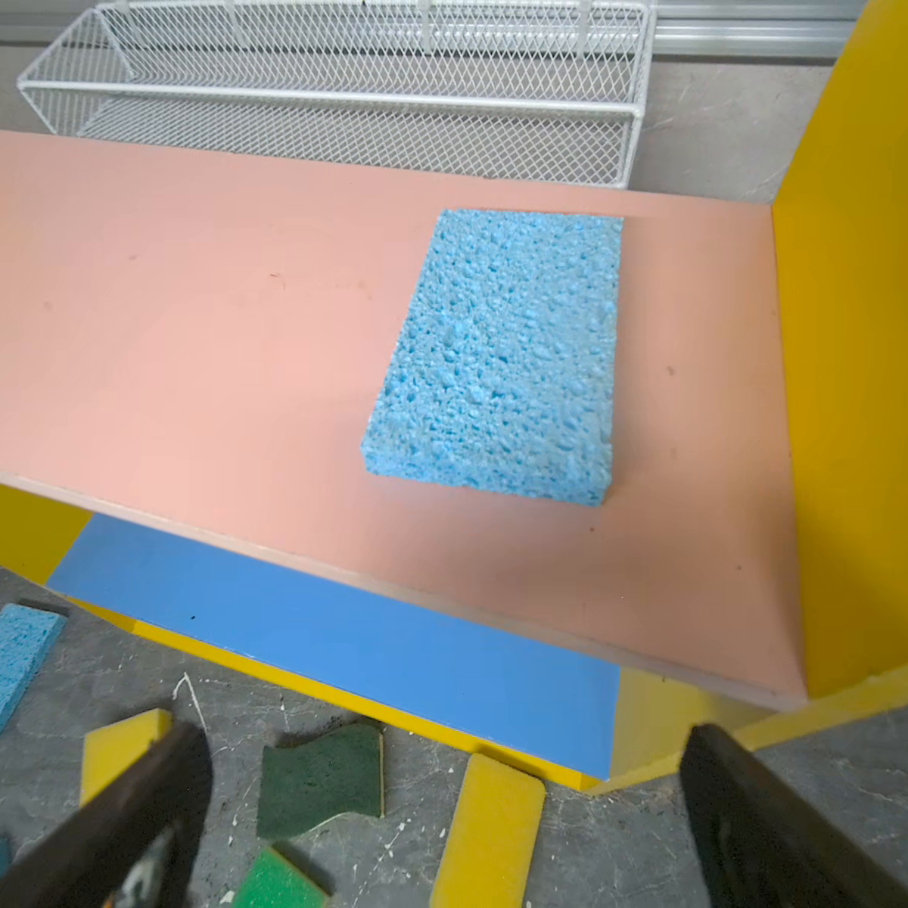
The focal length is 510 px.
sideways + vertical offset from gripper axis to the yellow sponge @ (497, 815)
In cm, please. A rough figure will do. Positive means right and down.
Answer:
(4, 36)
how far do I still have to push forward to be even with the yellow sponge @ (497, 815)
In cm, please. A rough figure will do.
Answer:
19
